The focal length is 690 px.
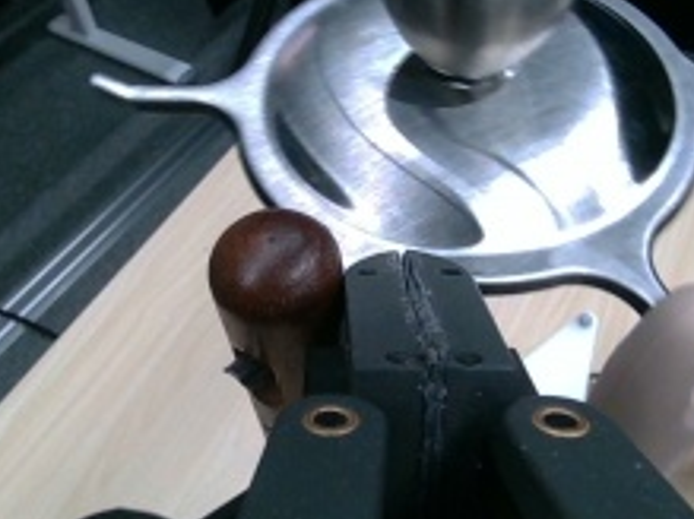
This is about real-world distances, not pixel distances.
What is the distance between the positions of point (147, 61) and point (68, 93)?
0.226 meters

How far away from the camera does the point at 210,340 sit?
554 millimetres

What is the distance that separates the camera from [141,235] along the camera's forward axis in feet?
4.975

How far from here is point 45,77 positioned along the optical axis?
1859 mm

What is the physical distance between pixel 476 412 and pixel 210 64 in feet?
6.196

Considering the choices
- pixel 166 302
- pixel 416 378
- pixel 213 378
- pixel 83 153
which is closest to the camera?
pixel 416 378

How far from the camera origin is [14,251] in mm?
1503

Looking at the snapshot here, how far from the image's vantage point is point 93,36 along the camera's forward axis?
188.8cm

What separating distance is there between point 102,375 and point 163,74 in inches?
55.30

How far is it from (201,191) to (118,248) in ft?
3.014

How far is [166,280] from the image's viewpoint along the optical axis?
0.593m

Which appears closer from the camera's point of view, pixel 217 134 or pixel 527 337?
pixel 527 337

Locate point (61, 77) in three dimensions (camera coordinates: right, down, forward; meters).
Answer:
(-0.772, -0.493, 1.855)

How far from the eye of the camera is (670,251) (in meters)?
0.582

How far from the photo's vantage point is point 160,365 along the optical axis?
0.542 meters

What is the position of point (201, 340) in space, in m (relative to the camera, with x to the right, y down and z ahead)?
(-0.118, 0.065, 0.555)

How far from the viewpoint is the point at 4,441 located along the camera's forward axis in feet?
1.676

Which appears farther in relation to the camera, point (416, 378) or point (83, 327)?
point (83, 327)

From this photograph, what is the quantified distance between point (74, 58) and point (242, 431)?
5.566ft

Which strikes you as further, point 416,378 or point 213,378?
point 213,378

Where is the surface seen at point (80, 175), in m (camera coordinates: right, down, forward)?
(-0.633, -0.199, 1.630)

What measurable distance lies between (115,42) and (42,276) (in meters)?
0.756

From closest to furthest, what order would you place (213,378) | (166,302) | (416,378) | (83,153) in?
1. (416,378)
2. (213,378)
3. (166,302)
4. (83,153)
